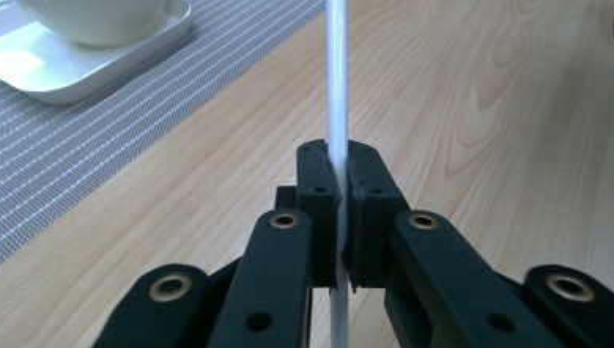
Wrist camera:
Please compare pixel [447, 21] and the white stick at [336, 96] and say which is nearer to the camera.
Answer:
the white stick at [336, 96]
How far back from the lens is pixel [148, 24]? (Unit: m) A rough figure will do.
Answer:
0.28 m
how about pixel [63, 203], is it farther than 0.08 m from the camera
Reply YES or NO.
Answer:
YES
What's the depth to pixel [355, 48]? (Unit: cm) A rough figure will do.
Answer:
29 cm
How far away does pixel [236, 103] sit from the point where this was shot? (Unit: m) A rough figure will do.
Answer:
0.24 m
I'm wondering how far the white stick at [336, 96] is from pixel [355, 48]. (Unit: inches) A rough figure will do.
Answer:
8 in
